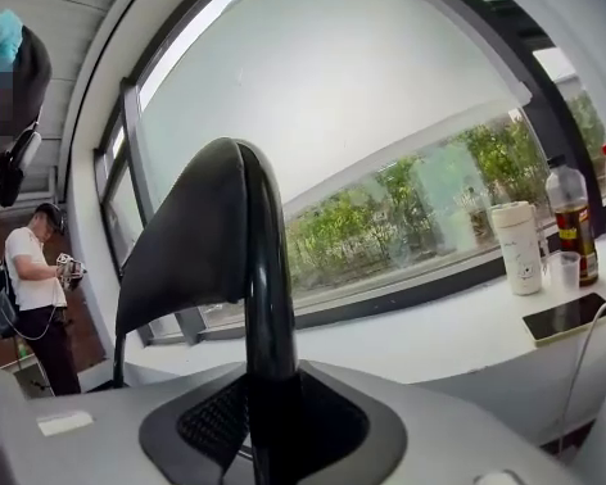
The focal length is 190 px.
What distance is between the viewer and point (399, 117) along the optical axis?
0.485 meters

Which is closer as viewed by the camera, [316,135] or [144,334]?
[316,135]

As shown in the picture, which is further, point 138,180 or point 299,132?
point 138,180

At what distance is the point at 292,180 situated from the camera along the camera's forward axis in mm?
637

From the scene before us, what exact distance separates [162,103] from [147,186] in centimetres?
52.1

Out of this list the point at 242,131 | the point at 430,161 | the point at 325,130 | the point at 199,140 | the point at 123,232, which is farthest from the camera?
the point at 123,232

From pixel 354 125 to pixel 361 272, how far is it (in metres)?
0.451

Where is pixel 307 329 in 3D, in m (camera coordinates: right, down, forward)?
(0.018, 0.273, 0.577)

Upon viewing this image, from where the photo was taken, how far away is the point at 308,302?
0.684 meters

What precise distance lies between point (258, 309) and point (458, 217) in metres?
0.636

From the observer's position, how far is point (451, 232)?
511 millimetres

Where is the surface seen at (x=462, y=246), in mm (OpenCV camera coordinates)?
(475, 1, 502)

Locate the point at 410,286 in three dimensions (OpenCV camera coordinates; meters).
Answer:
(0.282, 0.109, 0.473)

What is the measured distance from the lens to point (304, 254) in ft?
2.230

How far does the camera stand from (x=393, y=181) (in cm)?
54.2

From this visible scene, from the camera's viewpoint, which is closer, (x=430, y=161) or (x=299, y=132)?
(x=430, y=161)

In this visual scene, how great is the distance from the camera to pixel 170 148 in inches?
34.63

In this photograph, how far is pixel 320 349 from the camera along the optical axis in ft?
1.438

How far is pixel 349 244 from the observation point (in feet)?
2.042

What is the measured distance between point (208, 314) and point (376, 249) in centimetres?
89.7

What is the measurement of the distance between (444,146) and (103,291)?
2.196m

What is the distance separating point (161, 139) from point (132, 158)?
0.225m

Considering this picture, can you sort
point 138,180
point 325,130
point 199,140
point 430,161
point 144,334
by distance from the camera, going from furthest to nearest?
point 144,334
point 138,180
point 199,140
point 325,130
point 430,161
